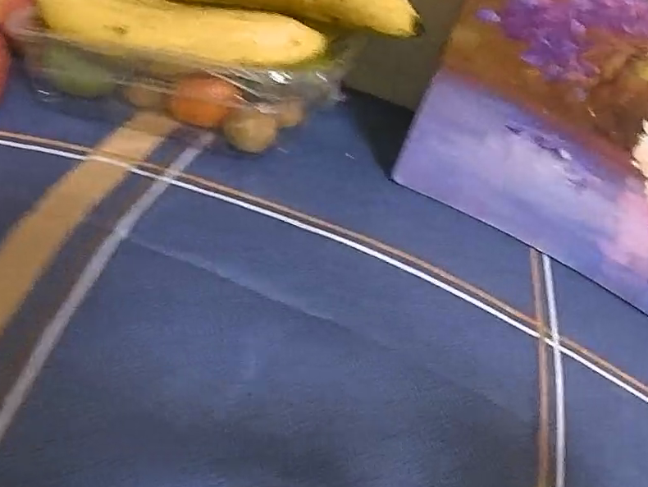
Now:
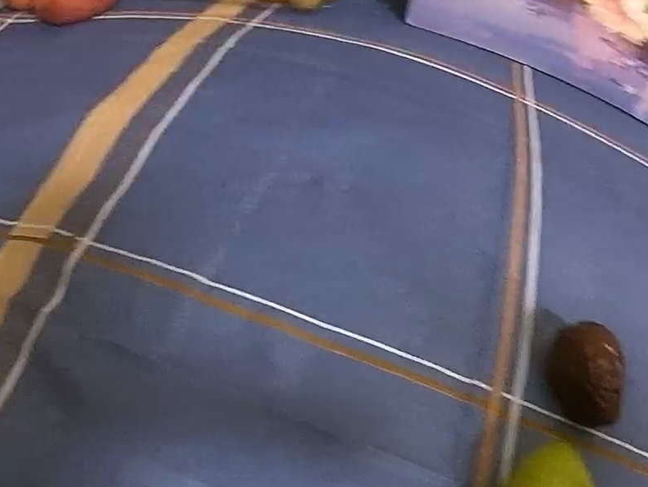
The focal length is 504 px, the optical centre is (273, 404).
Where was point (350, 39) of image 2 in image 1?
[311, 219]
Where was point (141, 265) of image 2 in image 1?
out of view
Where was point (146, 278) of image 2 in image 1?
out of view
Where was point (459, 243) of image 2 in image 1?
out of view
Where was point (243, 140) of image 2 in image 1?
[119, 472]
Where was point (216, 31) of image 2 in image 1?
[110, 191]
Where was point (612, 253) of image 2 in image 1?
out of view
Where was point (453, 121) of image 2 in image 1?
[453, 407]
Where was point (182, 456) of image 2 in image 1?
out of view
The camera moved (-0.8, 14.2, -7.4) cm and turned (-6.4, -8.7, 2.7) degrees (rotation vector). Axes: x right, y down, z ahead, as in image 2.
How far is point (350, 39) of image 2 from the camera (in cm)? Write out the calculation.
Same point in image 1: (311, 219)
Lens distortion: too large to triangulate
Depth by eye ≈ 27.8 cm
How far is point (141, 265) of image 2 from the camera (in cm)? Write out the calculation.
Same point in image 1: out of view, so can't triangulate
Depth by eye ≈ 20.6 cm
